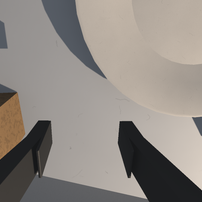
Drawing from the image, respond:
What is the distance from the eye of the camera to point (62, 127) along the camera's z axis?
0.678 ft

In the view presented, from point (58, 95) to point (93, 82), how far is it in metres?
0.041

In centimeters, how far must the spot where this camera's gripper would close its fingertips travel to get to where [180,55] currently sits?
12.5

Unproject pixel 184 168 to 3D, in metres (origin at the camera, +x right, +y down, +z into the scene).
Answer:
(0.110, 0.089, 0.242)

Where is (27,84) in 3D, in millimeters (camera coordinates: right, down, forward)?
(-79, -18, 185)

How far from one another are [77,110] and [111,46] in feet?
0.262

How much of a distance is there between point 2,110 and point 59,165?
11.1 cm

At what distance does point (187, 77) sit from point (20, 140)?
0.191 m

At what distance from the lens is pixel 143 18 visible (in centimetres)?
16.8

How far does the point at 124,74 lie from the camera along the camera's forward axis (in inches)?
6.74

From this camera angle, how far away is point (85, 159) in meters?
0.225

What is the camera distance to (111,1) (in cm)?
15.5

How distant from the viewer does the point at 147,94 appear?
7.06 inches

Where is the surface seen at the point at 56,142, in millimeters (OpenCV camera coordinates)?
(-55, 51, 213)

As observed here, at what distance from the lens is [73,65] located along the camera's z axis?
182 millimetres

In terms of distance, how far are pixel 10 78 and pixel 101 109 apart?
0.104m

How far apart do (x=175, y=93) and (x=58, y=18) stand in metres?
0.138

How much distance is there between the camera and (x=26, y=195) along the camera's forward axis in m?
1.250

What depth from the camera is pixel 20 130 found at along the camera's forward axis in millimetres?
189
